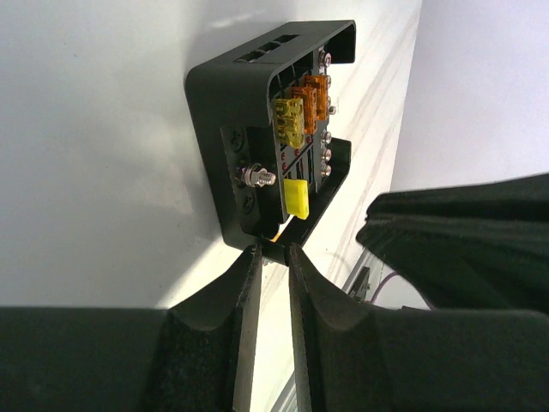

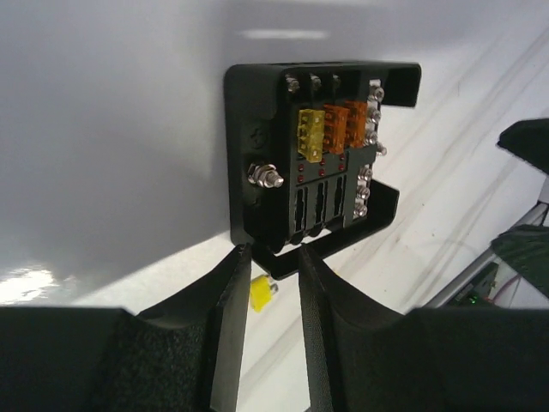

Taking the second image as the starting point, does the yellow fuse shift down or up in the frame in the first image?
down
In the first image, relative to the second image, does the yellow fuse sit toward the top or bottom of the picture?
bottom
